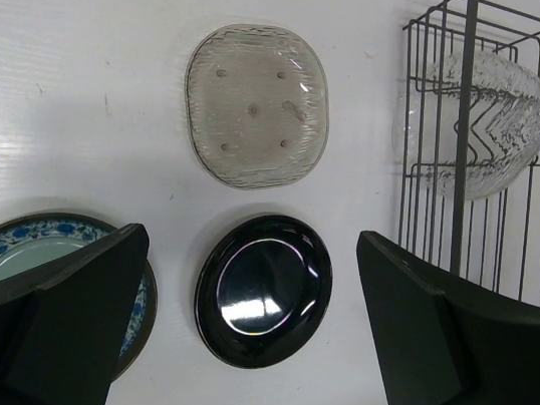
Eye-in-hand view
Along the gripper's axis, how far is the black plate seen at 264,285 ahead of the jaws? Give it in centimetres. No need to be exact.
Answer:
About 9 centimetres
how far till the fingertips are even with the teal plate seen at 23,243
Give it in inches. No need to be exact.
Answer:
About 3 inches
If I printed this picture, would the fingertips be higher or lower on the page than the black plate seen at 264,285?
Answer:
Higher
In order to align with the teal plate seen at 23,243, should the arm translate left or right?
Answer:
Left
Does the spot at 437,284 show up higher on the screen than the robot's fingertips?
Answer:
No
